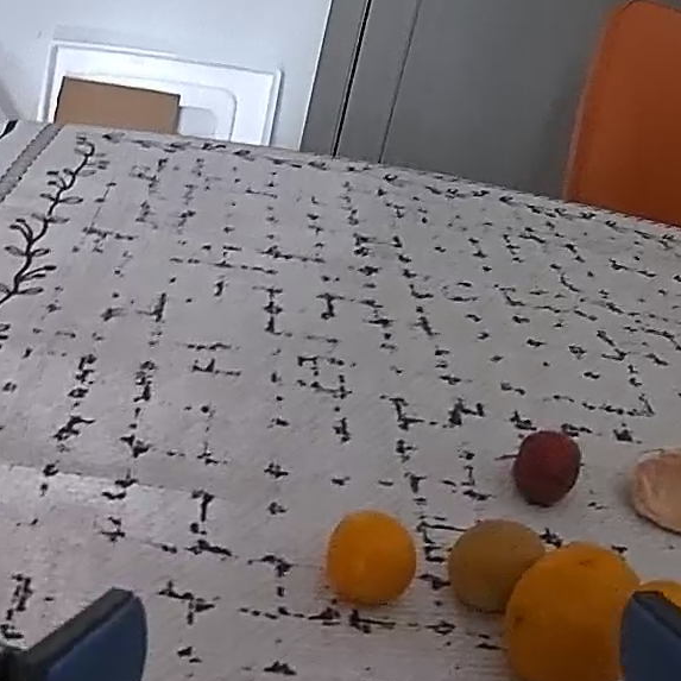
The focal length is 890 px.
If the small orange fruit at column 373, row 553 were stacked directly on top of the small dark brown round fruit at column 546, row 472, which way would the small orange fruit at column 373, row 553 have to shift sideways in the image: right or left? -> right
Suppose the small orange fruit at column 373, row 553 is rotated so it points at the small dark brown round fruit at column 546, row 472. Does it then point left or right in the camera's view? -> right
